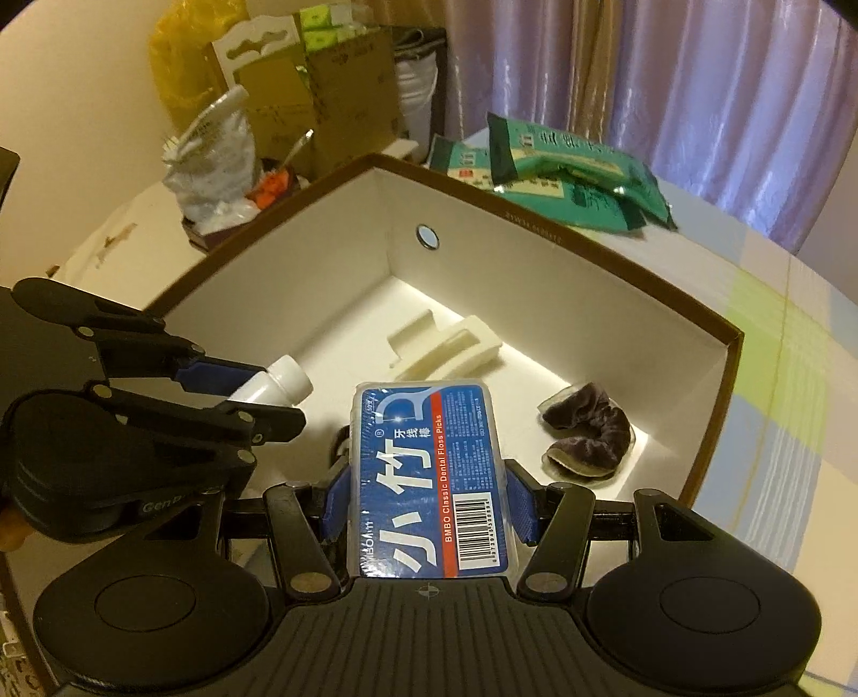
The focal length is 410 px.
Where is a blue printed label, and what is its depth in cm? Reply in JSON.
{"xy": [430, 499], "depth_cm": 11.2}
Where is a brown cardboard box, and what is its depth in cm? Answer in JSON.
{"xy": [349, 105], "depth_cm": 88.6}
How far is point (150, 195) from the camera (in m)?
1.068
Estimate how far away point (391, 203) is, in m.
0.252
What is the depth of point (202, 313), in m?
0.190
